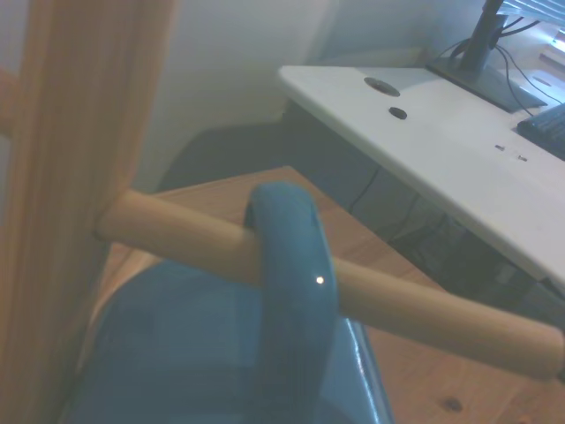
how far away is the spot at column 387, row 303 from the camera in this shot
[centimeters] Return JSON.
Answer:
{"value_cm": 8.8}
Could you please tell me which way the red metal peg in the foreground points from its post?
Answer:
The peg is plain wood, and it points right.
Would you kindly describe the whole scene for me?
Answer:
In the foreground, a shiny blue object with a curved handle hangs on a wooden peg that sticks out from an upright wooden post. Below it is a wooden surface, and behind that is a white desk with a dark monitor stand, cables and part of a keyboard. A plain pale wall is in the background.
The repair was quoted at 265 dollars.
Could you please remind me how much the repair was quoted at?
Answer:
265 dollars.
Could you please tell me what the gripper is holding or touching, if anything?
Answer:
No gripper fingers are clearly visible, so I can't see it holding or touching anything.
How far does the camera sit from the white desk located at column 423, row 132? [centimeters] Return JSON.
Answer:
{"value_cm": 81.0}
